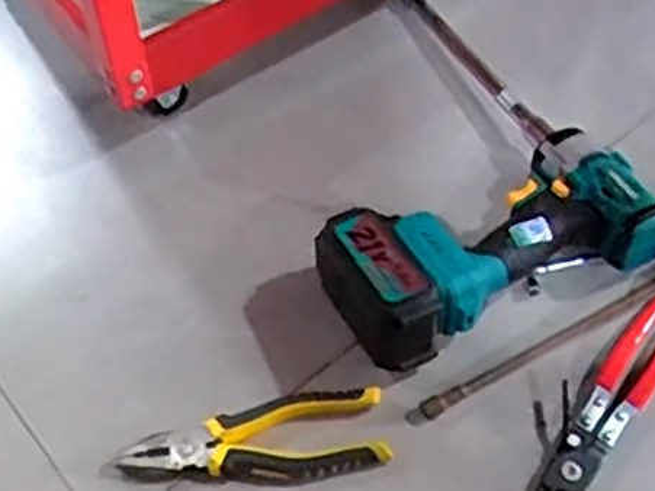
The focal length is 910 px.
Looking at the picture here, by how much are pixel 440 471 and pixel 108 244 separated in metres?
0.306

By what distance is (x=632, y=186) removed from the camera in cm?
59.6

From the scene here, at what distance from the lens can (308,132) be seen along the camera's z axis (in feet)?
2.423

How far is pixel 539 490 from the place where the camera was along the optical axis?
1.968ft

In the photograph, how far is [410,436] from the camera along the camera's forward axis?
62.9cm

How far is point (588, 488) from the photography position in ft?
1.945

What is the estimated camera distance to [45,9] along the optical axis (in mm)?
748

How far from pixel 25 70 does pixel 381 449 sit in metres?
0.473

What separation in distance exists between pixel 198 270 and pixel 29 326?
0.133 m

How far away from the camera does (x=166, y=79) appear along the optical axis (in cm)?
74.6

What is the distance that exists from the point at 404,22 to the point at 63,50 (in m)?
0.292

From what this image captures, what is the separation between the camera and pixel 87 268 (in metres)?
0.698

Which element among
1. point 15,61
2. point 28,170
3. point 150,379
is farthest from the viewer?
point 15,61

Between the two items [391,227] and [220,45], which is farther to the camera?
[220,45]

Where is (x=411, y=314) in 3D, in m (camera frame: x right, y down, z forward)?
(0.054, 0.044, 0.586)

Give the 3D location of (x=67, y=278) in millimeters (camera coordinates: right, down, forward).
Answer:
(-200, 25, 693)

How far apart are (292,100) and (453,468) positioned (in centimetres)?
31.4

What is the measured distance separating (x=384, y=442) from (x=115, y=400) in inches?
7.76

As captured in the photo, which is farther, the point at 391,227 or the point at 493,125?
the point at 493,125

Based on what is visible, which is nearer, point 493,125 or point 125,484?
point 125,484

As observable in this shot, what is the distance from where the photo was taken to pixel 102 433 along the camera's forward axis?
0.648 metres

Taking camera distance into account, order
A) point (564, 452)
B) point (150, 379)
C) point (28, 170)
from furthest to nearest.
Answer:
point (28, 170) > point (150, 379) > point (564, 452)

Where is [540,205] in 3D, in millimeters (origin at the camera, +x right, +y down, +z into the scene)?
(150, -28, 642)
